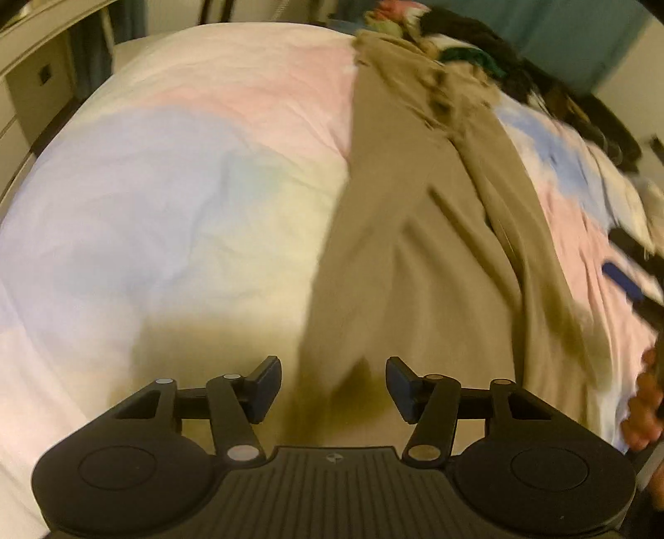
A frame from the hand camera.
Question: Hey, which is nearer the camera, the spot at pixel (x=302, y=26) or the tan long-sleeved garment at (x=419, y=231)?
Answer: The tan long-sleeved garment at (x=419, y=231).

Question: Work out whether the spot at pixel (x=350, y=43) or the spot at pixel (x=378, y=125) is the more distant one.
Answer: The spot at pixel (x=350, y=43).

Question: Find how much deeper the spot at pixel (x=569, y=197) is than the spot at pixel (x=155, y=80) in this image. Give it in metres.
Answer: 0.118 metres.

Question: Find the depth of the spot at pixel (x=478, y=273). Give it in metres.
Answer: 0.236 metres.

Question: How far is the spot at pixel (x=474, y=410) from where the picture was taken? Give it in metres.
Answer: 0.086 metres.

